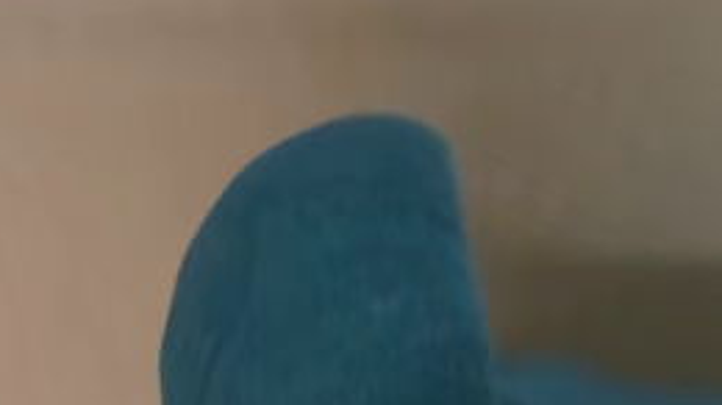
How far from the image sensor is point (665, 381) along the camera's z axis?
0.363m

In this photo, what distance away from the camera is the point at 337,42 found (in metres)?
0.235

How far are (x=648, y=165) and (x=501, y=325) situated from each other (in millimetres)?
107

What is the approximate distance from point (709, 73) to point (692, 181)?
4.5 cm

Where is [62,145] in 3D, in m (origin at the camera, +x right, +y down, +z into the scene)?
(-0.087, -0.017, 0.284)

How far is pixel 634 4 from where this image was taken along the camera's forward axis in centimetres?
21.2

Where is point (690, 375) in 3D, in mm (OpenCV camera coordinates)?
(137, 72, 359)

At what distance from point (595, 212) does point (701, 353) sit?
0.107 meters

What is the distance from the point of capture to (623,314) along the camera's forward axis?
1.075 feet

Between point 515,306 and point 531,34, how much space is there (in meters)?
0.133

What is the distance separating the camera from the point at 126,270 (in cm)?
34.0

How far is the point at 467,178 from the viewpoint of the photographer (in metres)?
0.274

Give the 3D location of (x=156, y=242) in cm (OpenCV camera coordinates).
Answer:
(-6.8, 1.4, 32.2)

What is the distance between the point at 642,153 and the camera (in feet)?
0.836

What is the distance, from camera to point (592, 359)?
0.359m

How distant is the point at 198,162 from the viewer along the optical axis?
0.282 meters

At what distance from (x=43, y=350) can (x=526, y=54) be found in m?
0.266

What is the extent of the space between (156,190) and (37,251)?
2.58 inches
